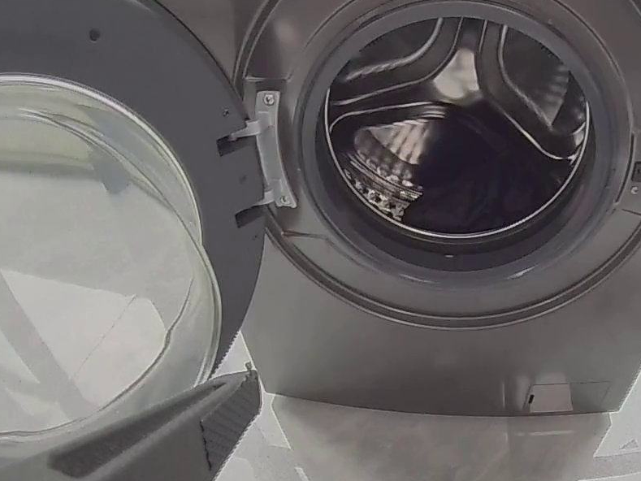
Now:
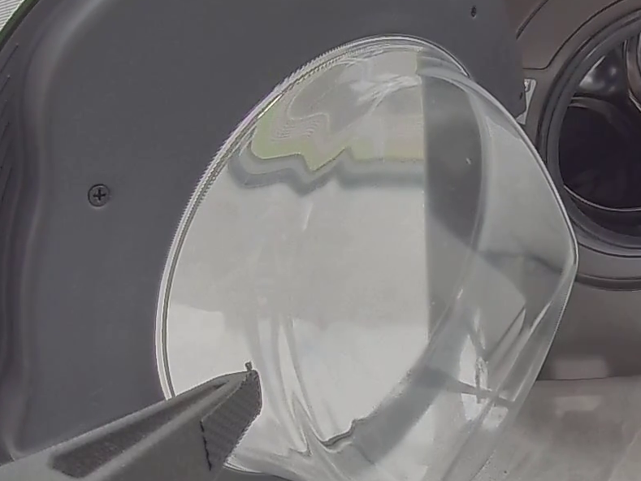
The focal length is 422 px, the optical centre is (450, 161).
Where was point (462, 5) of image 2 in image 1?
[75, 31]
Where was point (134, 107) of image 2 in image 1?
out of view
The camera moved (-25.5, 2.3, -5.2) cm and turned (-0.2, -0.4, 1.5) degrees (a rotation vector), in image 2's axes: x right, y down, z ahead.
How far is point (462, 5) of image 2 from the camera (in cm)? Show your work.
In image 1: (75, 31)
Lens distortion: too large to triangulate
Estimated depth ≈ 26.7 cm
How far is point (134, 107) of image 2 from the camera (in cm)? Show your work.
In image 1: out of view, so can't triangulate
Estimated depth ≈ 11.7 cm
